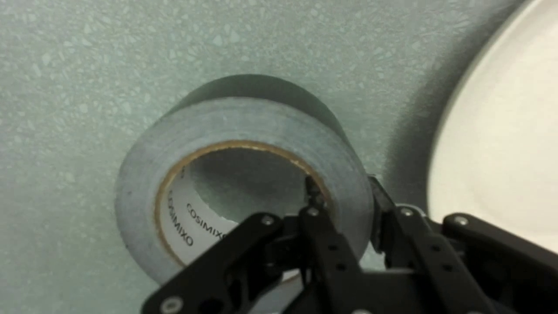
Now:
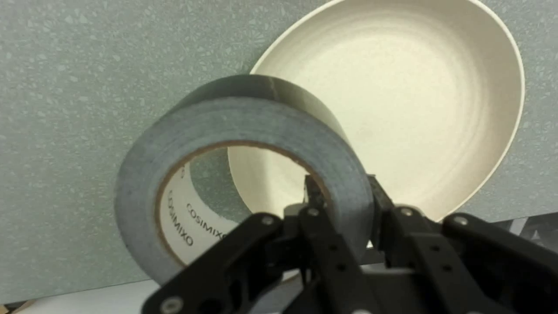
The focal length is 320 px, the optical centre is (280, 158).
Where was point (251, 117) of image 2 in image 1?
moved
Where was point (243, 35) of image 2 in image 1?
[440, 24]
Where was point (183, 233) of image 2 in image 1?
moved
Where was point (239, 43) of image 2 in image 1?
[434, 36]
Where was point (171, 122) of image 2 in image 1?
moved
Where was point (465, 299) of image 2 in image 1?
on the gripper
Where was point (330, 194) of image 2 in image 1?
moved
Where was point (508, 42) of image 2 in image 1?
out of view
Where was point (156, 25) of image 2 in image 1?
[329, 31]
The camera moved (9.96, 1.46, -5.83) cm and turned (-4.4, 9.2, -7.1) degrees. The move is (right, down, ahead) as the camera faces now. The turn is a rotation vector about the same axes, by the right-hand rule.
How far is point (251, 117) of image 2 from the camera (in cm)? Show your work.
In image 1: it moved, so can't triangulate
Estimated depth ≈ 12.2 cm
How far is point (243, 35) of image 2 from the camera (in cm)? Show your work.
In image 1: (440, 24)
Lens distortion: small
With the camera's turn undone = (440, 24) rotated by (4.4, -9.2, 7.1) degrees = (400, 22)
Parallax in x = 400 - 243 = 157 px
Pixels from centre = 400 - 280 = 120 px
Depth = (focal length * move right - pixels from centre * move ahead) / parallax = (320 * 9.96 - 120 * (-5.83)) / 157 = (3187.2 - (-699.6)) / 157 = 3886.8 / 157 = 24.8 cm
